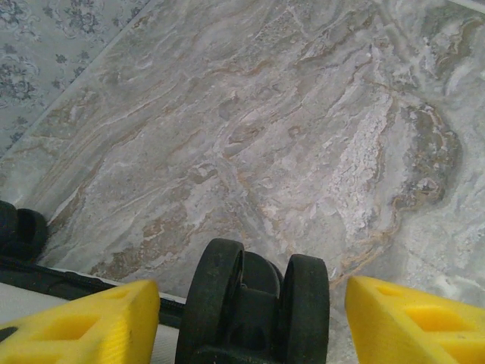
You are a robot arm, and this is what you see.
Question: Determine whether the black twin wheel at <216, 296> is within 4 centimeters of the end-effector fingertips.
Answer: Yes.

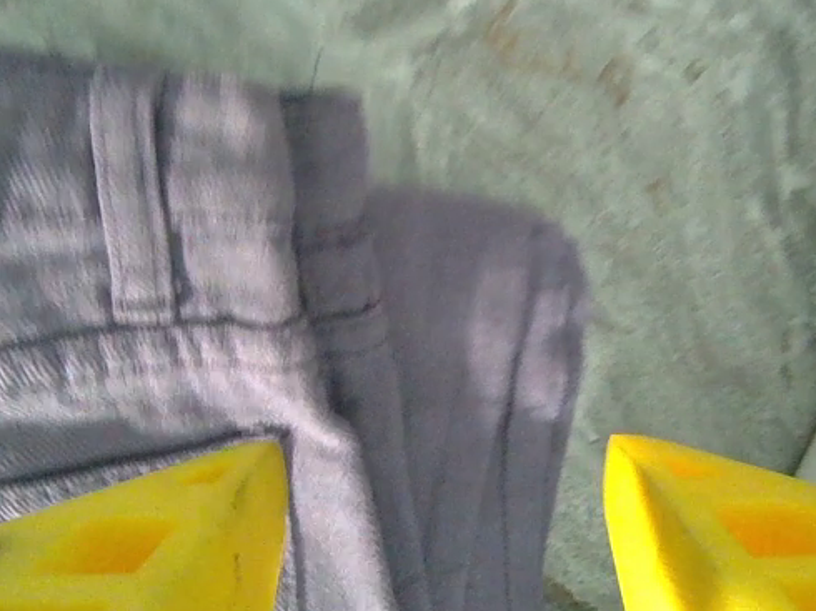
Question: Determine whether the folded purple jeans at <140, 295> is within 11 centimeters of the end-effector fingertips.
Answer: Yes.

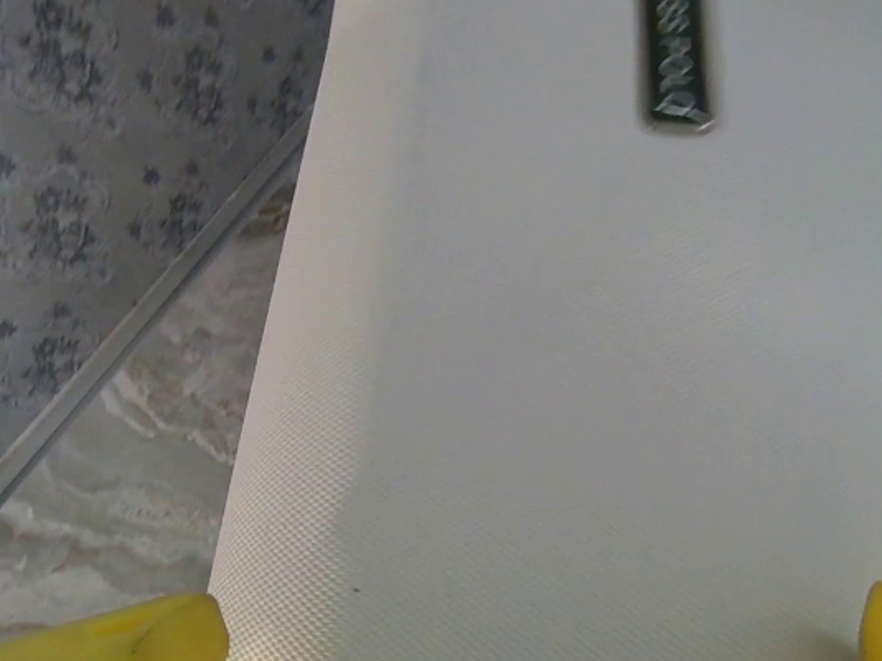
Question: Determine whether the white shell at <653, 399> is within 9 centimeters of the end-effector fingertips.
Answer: Yes.

